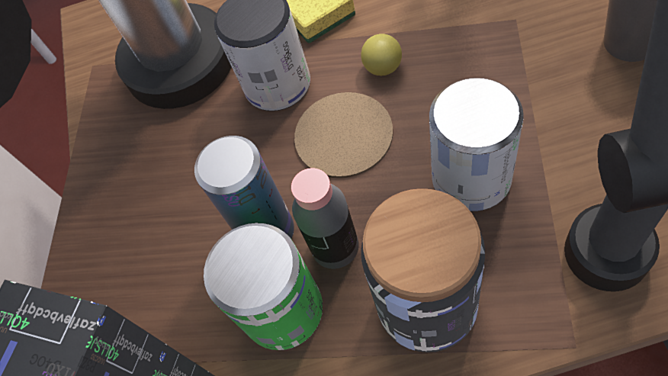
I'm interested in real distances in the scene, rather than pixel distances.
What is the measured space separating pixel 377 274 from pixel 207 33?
395 millimetres

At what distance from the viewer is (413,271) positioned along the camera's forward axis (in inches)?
16.28

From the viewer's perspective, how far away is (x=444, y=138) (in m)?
0.496

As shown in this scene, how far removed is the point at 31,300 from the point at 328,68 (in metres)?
0.414

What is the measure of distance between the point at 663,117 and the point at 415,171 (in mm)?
276

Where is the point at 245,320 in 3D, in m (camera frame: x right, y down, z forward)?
(-0.066, 0.099, 0.467)

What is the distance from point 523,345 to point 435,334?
3.64 inches

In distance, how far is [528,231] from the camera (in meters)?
0.563

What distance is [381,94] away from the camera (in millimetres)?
660

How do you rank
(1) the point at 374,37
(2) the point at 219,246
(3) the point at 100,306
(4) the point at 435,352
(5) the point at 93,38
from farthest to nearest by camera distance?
1. (5) the point at 93,38
2. (1) the point at 374,37
3. (4) the point at 435,352
4. (2) the point at 219,246
5. (3) the point at 100,306

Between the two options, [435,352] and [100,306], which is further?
[435,352]

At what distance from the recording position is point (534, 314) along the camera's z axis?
0.528 m

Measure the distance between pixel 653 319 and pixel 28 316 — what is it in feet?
1.515

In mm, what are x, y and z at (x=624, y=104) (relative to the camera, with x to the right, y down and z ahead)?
(281, -81, 609)

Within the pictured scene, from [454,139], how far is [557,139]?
0.163 m

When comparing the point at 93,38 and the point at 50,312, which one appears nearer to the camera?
the point at 50,312

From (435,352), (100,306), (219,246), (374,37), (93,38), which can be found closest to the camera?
(100,306)

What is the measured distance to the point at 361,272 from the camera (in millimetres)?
570

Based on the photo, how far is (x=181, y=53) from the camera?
66.3cm

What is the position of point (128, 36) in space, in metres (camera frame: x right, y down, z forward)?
(-0.208, -0.153, 0.635)

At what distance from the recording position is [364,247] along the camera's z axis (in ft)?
1.405

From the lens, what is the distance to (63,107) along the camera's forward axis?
181.9 centimetres

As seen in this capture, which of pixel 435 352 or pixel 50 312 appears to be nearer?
pixel 50 312
